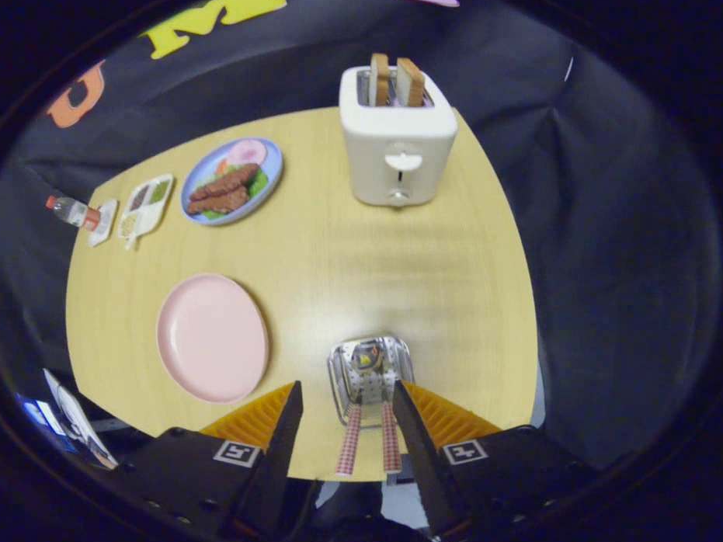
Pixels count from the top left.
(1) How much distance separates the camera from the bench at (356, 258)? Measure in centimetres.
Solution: 34.3
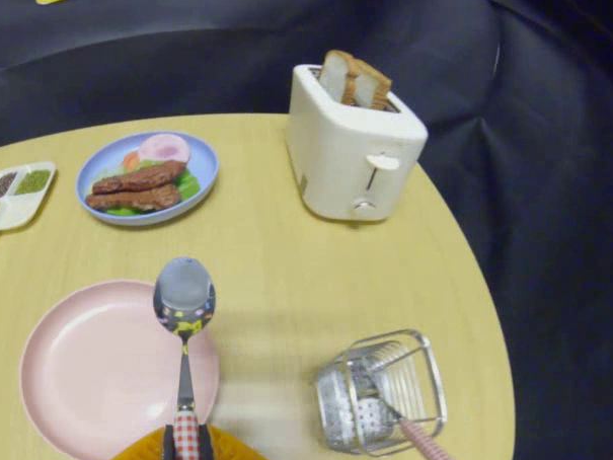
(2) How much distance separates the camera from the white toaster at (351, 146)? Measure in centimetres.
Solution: 34.0
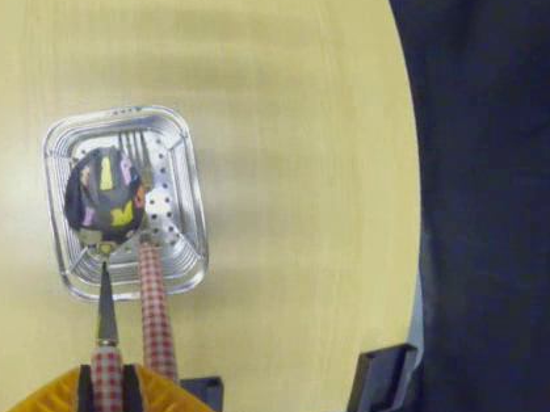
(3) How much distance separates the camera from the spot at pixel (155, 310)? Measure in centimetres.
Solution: 16.7
